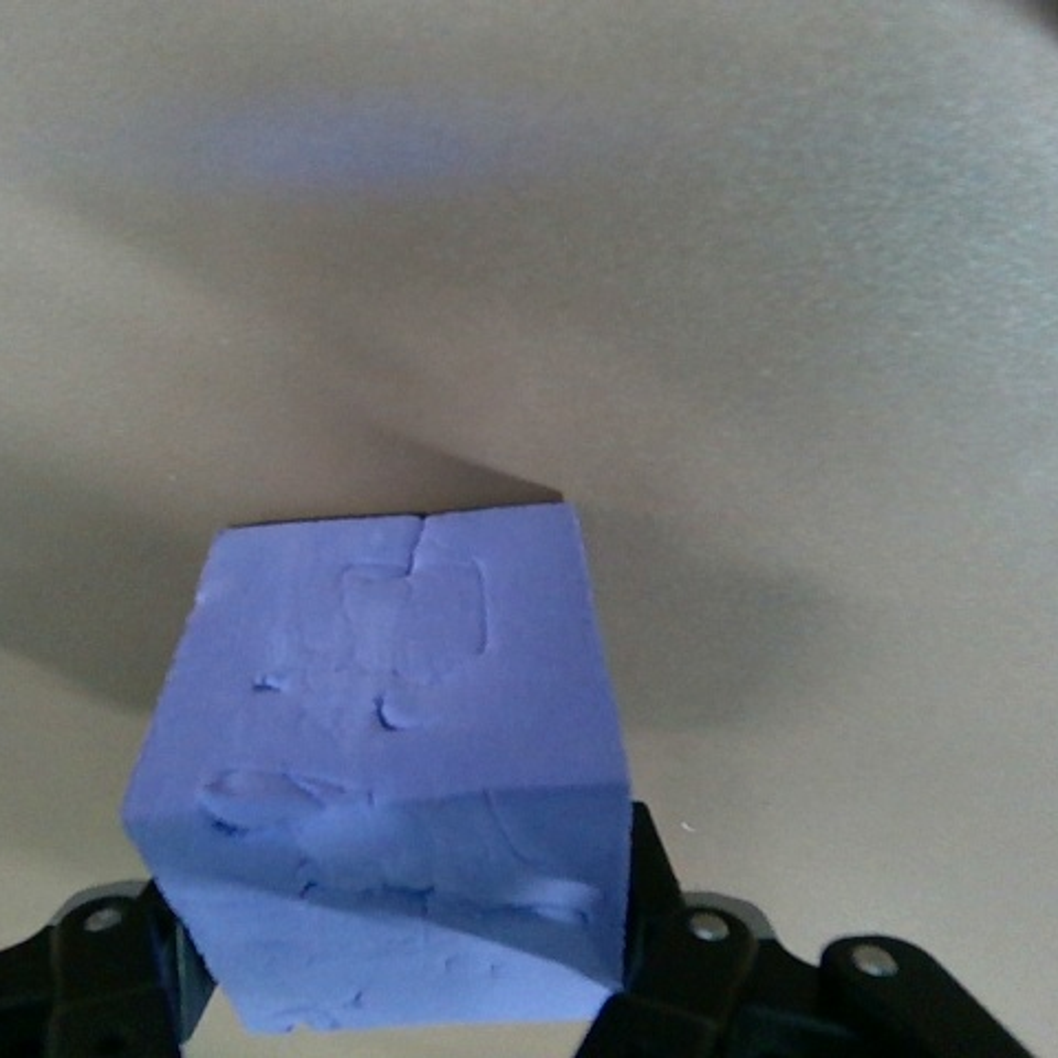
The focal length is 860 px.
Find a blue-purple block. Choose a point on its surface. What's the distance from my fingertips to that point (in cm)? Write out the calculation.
Where the fingertips would meet: at (429, 861), depth ≈ 16.4 cm
Blue-purple block: at (380, 816), depth ≈ 10.7 cm
Ahead = object depth − fingertip depth = 10.7 − 16.4 = -5.7 cm
Right of the fingertips ≈ -0.3 cm
Down from the fingertips ≈ -2.7 cm
Distance = √(ahead² + right² + down²) = √((-5.7)² + (-0.3)² + (-2.7)²) = 6.3 cm
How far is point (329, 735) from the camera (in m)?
0.111
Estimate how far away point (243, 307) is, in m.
0.129
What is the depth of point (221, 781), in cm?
10.6
